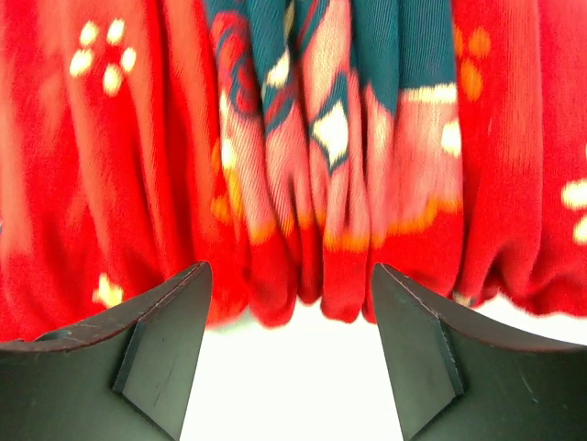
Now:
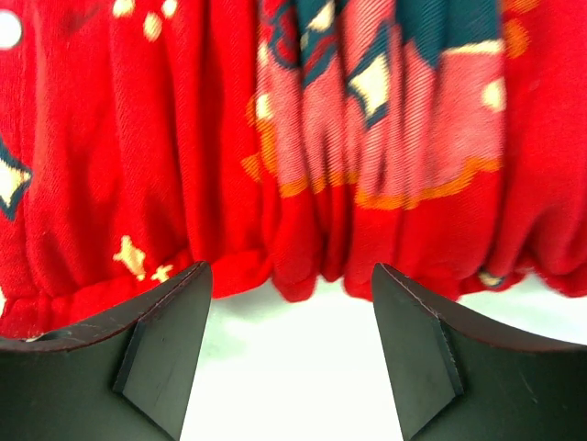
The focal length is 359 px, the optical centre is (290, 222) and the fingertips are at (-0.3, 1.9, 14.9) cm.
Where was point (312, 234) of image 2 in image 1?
[285, 267]
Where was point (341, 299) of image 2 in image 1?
[315, 327]
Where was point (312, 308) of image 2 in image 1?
[288, 334]
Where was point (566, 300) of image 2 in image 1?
[534, 320]
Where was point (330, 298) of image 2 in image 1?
[304, 326]
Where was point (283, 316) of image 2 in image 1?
[261, 343]
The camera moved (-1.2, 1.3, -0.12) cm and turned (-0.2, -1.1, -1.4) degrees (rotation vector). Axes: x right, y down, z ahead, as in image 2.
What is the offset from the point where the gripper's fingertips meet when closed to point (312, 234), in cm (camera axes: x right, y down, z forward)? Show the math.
Match in image 1: (285, 267)
Lens distortion: small
With the camera's turn undone = (285, 267) rotated by (0.2, 1.1, 1.4) degrees = (291, 266)
Shift in y = 266 - 234 = 32 px
Pixels from centre = 266 - 222 = 44 px
Depth = (focal length · move down - pixels from centre · move ahead) / shift = (359 · 1.3 - 44 · (-0.12)) / 32 = (466.7 - (-5.28)) / 32 = 471.98 / 32 = 14.7 cm
Right of the camera = (x - centre x) · depth / focal length = (312 - 290) · 14.7 / 359 = 0.9 cm
Down from the camera = (y - centre y) · depth / focal length = (234 - 222) · 14.7 / 359 = 0.5 cm
Offset = (right, down, depth) - fingertips = (0.9, 0.5, 14.7) - (-0.3, 1.9, 14.9) = (1.2, -1.4, -0.2) cm
Between the fingers? maybe
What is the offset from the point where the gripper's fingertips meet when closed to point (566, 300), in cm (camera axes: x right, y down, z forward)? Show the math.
Match in image 1: (534, 320)
Lens distortion: small
With the camera's turn undone = (534, 320) rotated by (0.2, 1.1, 1.4) degrees = (541, 326)
Shift in y = 326 - 300 = 26 px
Pixels from centre = 326 - 222 = 104 px
Depth = (focal length · move down - pixels from centre · move ahead) / shift = (359 · 1.3 - 104 · (-0.12)) / 26 = (466.7 - (-12.48)) / 26 = 479.18 / 26 = 18.4 cm
Right of the camera ≈ 14.3 cm
Down from the camera ≈ 4.1 cm
Offset = (right, down, depth) - fingertips = (14.3, 4.1, 18.4) - (-0.3, 1.9, 14.9) = (14.6, 2.2, 3.5) cm
Between the fingers? no
